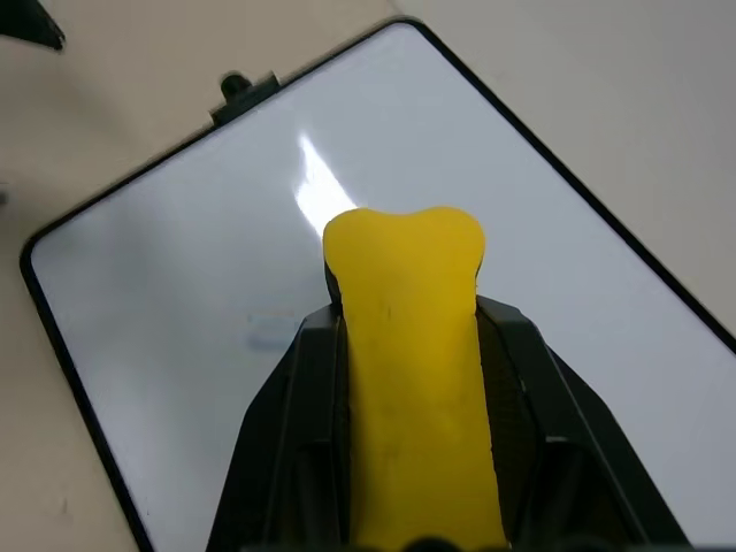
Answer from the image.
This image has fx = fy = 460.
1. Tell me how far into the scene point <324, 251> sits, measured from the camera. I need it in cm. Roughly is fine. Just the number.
10
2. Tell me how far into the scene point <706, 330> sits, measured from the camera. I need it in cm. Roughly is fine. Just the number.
14
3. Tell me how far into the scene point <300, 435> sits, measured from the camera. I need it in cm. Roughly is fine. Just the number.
6
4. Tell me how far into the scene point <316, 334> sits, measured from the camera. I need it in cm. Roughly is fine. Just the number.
8
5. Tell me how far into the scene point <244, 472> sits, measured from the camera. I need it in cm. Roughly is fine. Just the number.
6
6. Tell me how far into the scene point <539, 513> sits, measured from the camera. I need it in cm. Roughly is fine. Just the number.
7
